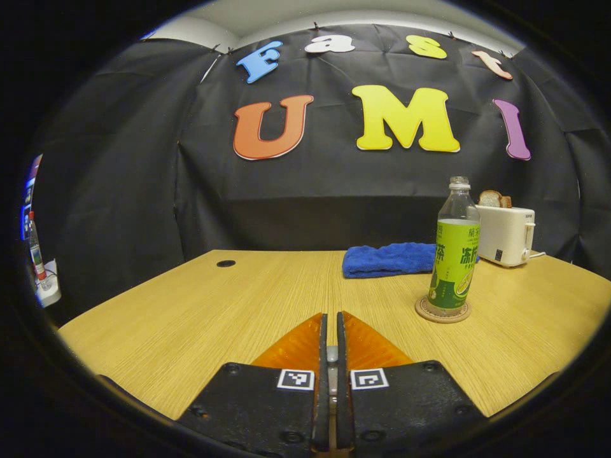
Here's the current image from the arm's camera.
Depth to the round coaster at <442, 317>, please. (Unit: cm) Number only.
Answer:
19.9
Find the distance between the folded blue towel at <391, 260> and the camera. (Unit: cm) Number only.
Answer:
39.4
Depth estimate for the wooden table at <209, 318>, please. (Unit: cm) Number only.
Answer:
24.6
